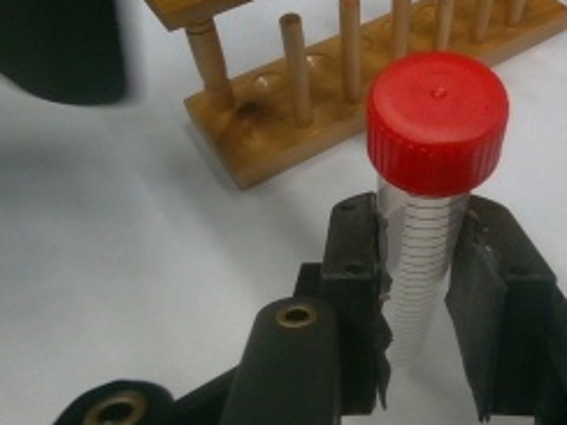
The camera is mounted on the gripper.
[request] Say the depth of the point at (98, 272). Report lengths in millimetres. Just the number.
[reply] 245
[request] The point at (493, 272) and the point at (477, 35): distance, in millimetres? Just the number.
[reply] 253
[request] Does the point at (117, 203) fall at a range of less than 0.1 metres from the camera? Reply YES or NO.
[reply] NO
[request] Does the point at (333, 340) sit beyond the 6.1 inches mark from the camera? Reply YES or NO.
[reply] NO
